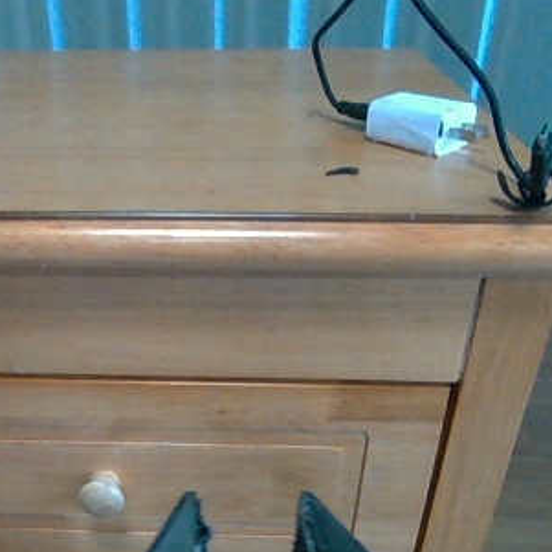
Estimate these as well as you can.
Okay, and how long is the white plug, in mm? Just the number.
62

